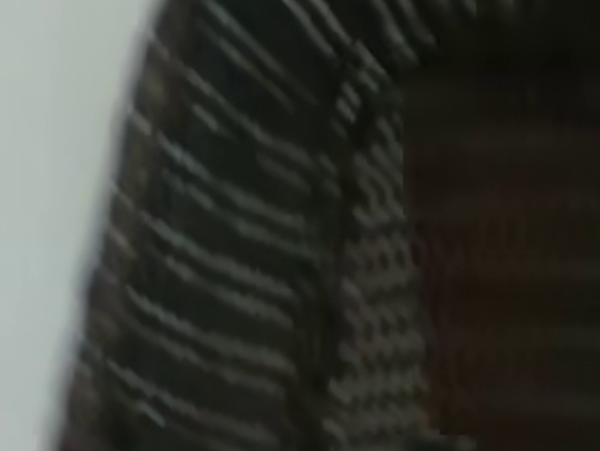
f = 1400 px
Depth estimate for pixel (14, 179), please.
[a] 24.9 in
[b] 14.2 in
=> [a] 24.9 in
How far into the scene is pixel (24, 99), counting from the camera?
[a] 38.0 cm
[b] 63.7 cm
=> [b] 63.7 cm
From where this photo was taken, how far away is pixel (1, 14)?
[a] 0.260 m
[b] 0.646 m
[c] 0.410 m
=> [b] 0.646 m
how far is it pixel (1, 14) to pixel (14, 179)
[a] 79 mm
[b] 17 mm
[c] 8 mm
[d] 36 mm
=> [a] 79 mm
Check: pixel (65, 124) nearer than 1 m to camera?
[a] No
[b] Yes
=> [b] Yes
